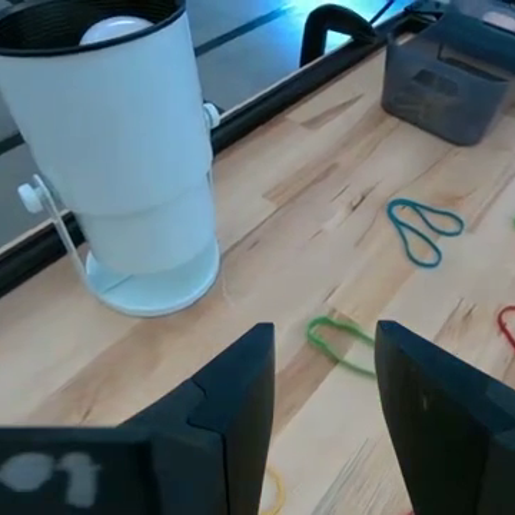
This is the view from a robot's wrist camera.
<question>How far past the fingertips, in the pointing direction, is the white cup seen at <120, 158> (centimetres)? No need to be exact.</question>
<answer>about 15 centimetres</answer>
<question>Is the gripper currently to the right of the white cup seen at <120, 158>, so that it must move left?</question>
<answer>yep</answer>
